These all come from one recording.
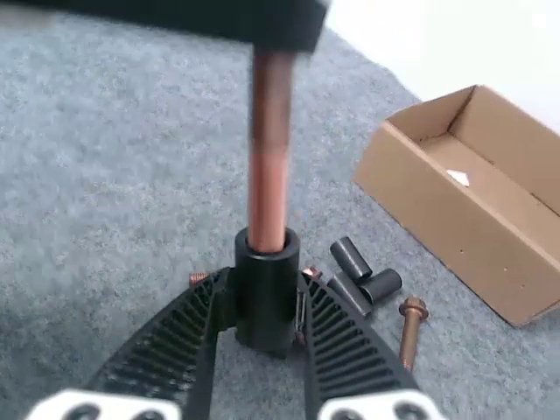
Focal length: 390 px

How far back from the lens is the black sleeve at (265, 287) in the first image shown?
118 millimeters

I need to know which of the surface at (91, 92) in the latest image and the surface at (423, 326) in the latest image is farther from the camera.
the surface at (91, 92) in the latest image

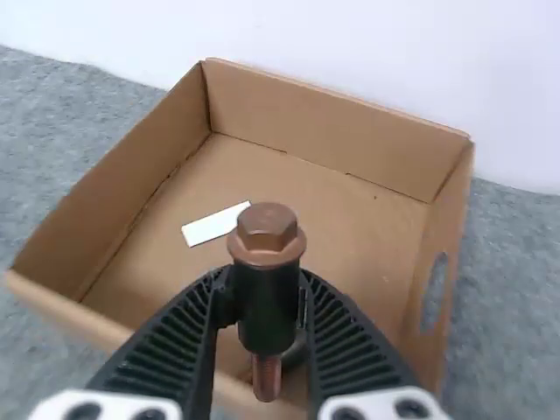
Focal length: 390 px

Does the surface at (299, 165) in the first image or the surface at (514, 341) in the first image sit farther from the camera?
the surface at (299, 165) in the first image

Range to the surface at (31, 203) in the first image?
277 millimeters

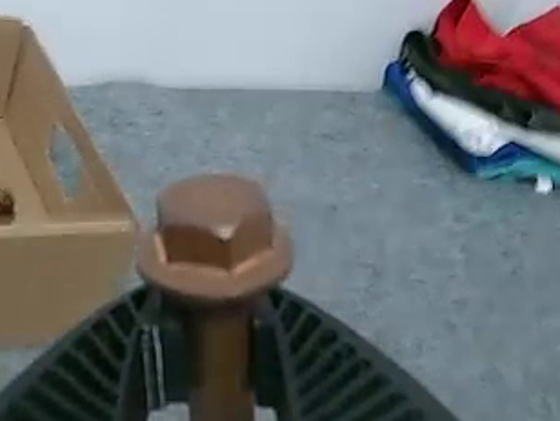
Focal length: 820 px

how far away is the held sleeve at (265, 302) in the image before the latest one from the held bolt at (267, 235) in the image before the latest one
21 millimeters

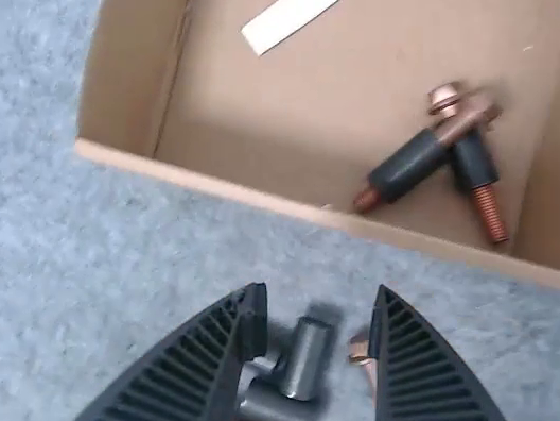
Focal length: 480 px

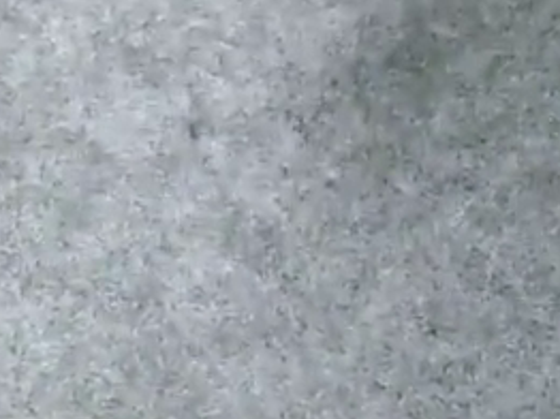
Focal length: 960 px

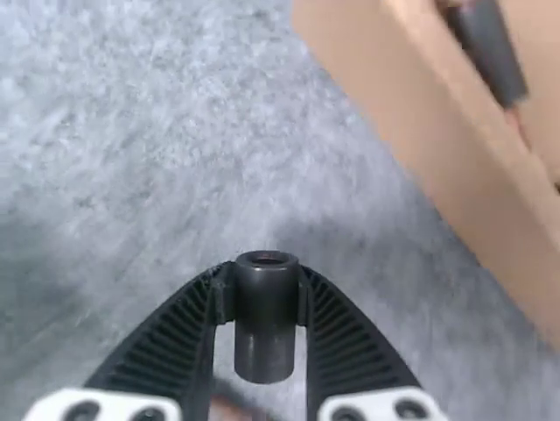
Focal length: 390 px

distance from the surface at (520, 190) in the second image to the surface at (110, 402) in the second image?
339 millimeters

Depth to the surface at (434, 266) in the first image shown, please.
333 millimeters

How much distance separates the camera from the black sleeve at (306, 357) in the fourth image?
217 millimeters

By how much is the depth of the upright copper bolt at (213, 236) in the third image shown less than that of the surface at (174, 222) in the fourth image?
135 millimeters

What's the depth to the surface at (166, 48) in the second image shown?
334 millimeters

